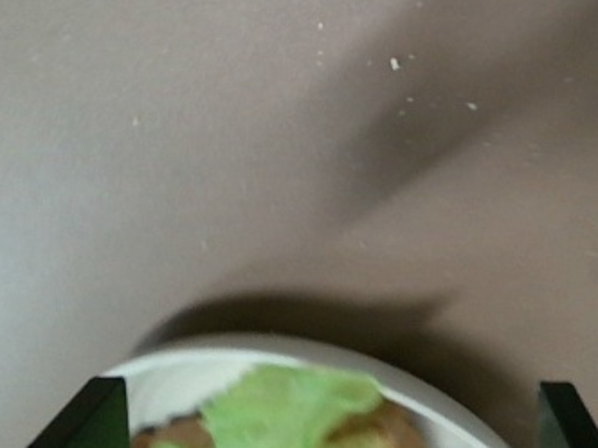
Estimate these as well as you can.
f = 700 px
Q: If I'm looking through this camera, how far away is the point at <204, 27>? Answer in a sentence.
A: It's 19.6 cm away.
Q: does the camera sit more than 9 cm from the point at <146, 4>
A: Yep
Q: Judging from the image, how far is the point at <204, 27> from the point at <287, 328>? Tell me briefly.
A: Best guess: 11.2 cm.
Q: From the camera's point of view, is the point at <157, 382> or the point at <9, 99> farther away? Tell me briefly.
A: The point at <157, 382>.
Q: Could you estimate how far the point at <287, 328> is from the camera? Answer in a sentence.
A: It's about 25.6 cm away.
